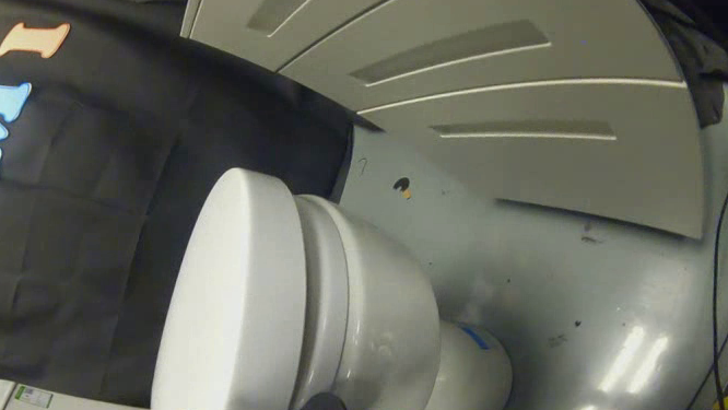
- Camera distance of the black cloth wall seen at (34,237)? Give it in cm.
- It's 70.3 cm away.
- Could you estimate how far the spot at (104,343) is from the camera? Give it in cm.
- About 78.2 cm from the camera.
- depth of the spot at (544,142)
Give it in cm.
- Roughly 29.9 cm.
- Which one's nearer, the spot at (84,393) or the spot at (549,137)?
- The spot at (549,137) is nearer.
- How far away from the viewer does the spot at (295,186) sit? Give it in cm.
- I'd say 112.6 cm.
